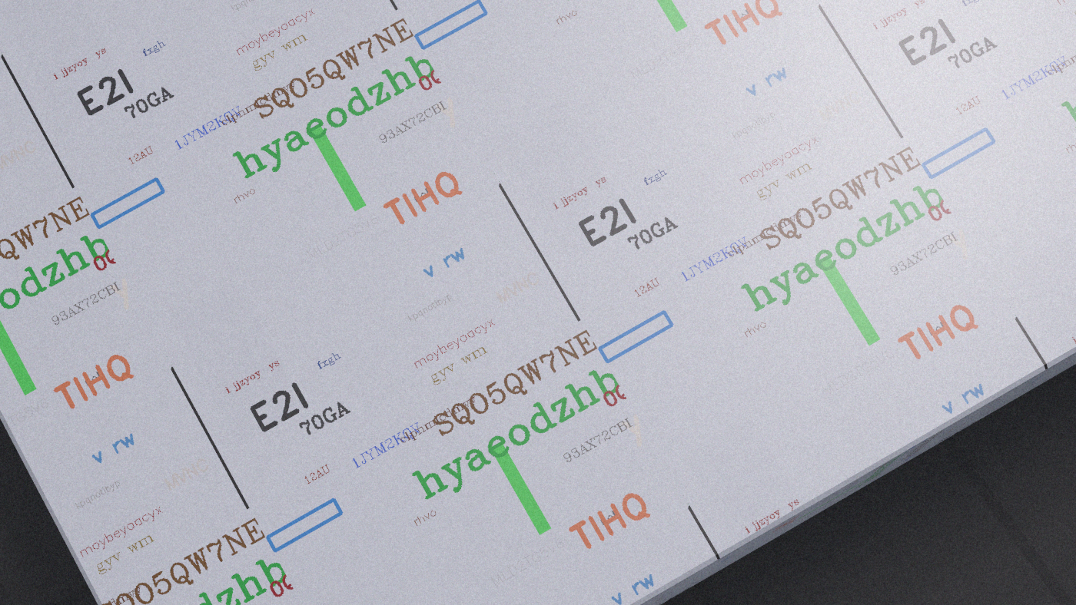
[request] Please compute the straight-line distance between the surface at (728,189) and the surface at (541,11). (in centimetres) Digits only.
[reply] 4.6
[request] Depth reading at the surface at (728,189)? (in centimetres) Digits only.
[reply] 36.9
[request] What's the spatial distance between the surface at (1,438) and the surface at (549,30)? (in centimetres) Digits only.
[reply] 14.0
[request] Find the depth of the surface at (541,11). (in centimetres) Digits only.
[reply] 37.6
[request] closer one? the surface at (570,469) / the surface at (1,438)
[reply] surface at (570,469)
